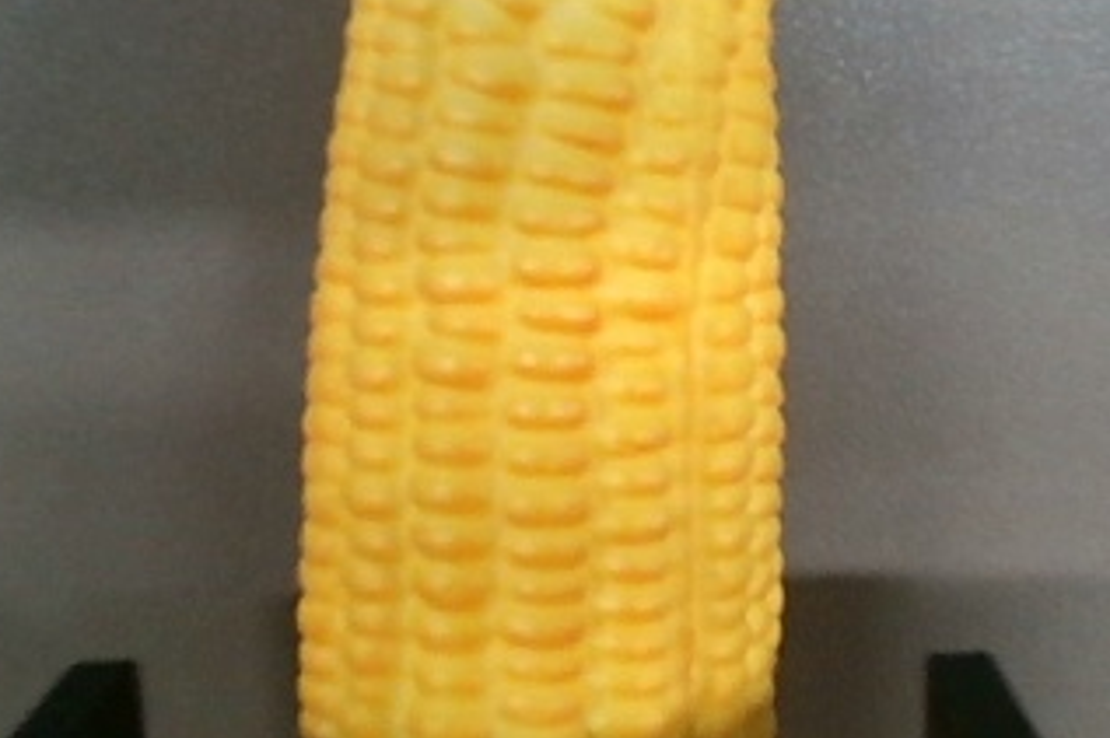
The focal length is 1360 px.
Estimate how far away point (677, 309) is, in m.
0.122
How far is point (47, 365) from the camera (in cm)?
15.4
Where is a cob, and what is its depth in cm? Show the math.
Position in the image: (544, 320)
Edge pixels: (320, 243), (779, 243)
Size in pixels = 779 - 320 = 459 px
Physical size ≈ 4.3 cm
Depth = focal length · physical size / size in pixels = 1360 · 4.3 / 459 = 12.7 cm
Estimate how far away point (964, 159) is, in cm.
15.3
